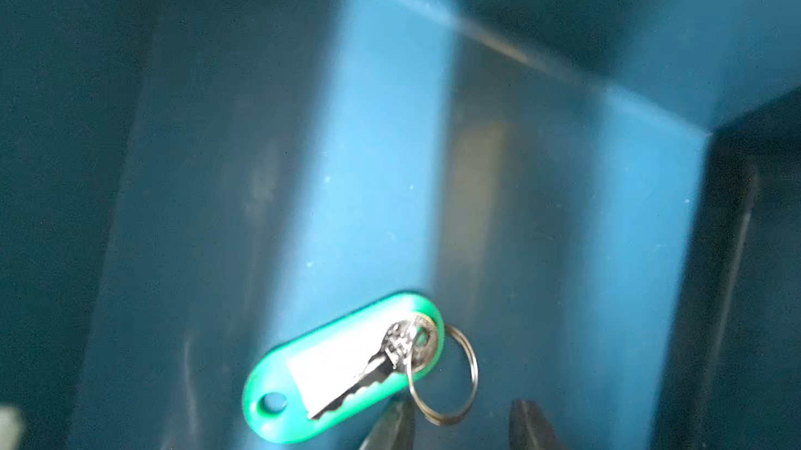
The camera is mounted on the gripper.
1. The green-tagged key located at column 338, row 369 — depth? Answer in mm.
Around 86 mm.
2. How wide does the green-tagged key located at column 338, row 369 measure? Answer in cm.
2.1 cm, roughly.
